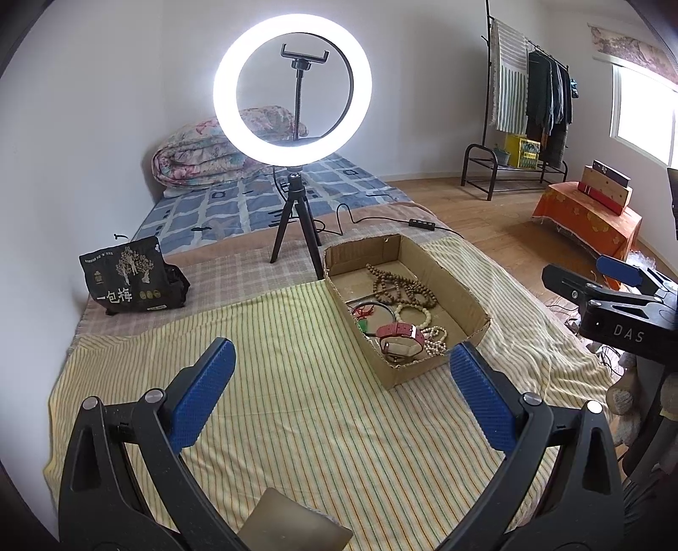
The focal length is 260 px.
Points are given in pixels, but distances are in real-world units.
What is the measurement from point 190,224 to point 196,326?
1.679 ft

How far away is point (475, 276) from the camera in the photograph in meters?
0.478

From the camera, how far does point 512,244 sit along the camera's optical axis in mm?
1205

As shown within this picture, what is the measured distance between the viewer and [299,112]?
1.171 ft

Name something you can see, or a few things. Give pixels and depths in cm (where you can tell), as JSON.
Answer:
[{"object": "shallow cardboard box", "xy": [475, 305], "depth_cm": 34.2}, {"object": "brown wooden bead string", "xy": [403, 288]}, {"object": "cream bead bracelet", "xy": [413, 314]}, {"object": "red-strapped watch", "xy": [401, 335], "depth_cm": 30.4}, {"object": "dark bangle", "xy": [373, 307]}, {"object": "white bead string", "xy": [437, 339]}]

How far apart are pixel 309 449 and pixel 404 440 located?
10.9 centimetres

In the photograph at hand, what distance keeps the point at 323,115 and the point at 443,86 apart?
1.031m

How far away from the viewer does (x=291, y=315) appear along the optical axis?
1.375 ft

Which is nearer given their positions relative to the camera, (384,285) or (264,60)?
(384,285)

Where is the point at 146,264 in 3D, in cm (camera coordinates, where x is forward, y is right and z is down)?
(37.8, -35.0, -0.6)

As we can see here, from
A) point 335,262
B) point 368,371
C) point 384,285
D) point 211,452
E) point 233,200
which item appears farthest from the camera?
point 233,200

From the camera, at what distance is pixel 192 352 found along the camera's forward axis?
0.350 metres

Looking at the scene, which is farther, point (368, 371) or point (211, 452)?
point (368, 371)

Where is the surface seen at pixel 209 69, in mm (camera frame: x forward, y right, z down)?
(1063, -766, -1164)

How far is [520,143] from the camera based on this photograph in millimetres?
1595

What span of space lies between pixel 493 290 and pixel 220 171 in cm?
115.7

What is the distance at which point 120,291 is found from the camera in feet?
1.251

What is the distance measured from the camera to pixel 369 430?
10.36 inches
